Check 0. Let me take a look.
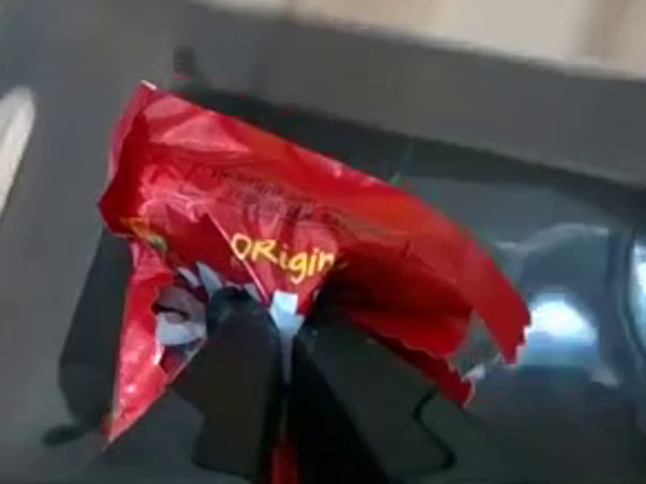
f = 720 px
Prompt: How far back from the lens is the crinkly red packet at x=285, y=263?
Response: 9.7cm

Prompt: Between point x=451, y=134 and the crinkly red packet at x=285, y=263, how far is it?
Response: 14.7cm

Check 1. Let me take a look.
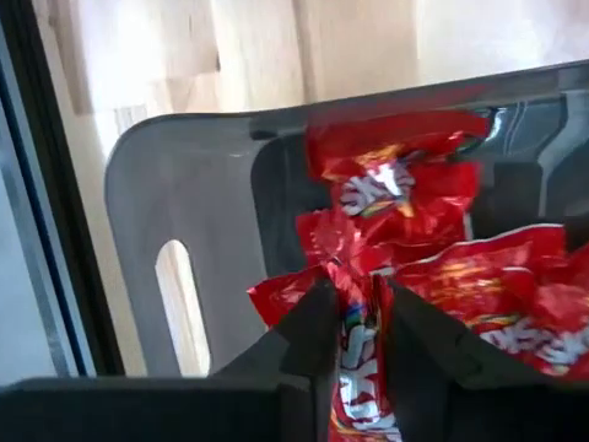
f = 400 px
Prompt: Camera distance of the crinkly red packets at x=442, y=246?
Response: 15.2cm

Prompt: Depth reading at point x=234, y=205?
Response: 20.0cm

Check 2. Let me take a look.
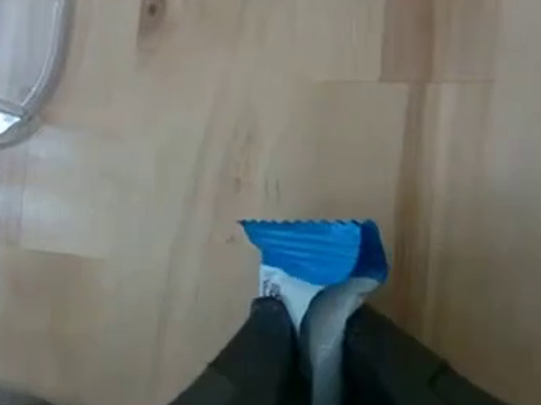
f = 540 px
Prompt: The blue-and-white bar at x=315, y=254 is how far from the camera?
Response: 9.8cm

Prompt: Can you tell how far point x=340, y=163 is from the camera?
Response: 11.6cm

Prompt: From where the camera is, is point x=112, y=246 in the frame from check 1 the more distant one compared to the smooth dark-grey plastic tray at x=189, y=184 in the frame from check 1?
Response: yes

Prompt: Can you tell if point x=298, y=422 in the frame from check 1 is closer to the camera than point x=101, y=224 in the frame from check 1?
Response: yes

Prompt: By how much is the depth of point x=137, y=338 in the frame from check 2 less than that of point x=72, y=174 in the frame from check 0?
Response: 8.8cm

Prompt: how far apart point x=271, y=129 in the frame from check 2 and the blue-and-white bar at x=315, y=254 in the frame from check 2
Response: 3.7cm

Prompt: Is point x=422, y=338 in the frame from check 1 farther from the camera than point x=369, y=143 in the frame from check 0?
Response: no

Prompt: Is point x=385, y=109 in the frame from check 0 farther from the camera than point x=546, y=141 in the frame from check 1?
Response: yes

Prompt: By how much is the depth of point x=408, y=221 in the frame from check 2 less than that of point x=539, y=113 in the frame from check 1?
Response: 4.1cm

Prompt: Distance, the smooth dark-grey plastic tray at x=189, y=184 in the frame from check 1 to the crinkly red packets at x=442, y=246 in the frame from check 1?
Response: 9.8cm

